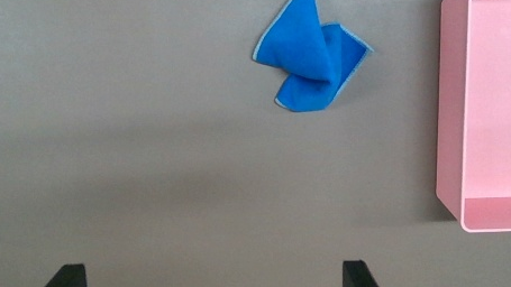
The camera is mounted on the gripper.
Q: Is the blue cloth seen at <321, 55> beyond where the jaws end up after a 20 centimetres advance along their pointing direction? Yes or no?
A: yes
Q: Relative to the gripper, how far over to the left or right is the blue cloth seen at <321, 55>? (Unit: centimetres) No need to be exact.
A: Probably 11 centimetres right.
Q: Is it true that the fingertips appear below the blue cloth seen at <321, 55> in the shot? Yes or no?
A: Yes.
